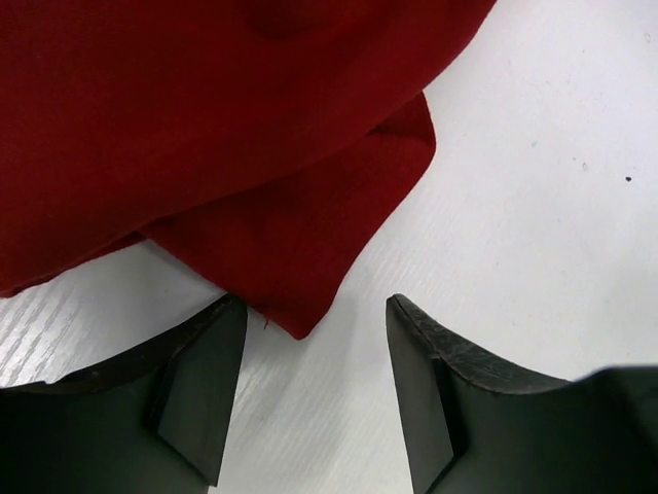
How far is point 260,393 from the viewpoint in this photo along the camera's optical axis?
10.6cm

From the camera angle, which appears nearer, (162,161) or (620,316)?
(162,161)

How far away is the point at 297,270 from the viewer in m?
0.14

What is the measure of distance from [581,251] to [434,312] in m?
0.11

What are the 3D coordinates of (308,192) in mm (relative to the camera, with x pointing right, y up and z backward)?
(-8, 21, -141)

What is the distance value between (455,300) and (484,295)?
19mm

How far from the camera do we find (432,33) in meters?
0.14

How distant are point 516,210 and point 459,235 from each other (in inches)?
1.58

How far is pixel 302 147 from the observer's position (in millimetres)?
121

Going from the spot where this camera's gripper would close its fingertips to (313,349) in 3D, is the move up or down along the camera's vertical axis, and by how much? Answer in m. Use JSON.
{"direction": "down", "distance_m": 0.023}

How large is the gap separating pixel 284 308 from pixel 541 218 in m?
0.15

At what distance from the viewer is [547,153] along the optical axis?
0.690 ft

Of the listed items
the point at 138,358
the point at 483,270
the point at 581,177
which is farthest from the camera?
the point at 581,177

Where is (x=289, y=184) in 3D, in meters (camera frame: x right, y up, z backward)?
(-0.015, 0.023, -0.138)

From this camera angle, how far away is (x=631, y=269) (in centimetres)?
26.1

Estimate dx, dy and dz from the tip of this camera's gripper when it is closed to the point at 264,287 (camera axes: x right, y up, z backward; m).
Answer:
(-0.018, 0.004, 0.009)

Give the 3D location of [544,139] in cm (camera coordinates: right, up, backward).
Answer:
(11.1, 5.9, -20.8)

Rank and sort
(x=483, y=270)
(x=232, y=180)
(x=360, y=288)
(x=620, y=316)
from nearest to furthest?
(x=232, y=180), (x=360, y=288), (x=483, y=270), (x=620, y=316)

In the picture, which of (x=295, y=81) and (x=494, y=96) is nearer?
(x=295, y=81)

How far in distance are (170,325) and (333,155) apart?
8.2cm

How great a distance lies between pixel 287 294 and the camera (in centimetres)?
14.4

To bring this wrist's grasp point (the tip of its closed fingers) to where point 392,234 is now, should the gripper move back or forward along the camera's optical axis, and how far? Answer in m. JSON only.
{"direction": "forward", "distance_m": 0.024}

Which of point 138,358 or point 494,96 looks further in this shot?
point 494,96

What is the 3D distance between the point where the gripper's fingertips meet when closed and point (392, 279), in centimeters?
4.3

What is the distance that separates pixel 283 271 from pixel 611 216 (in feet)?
0.70

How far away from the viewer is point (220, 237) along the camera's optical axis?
0.433 feet

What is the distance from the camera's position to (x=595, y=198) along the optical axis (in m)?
0.23
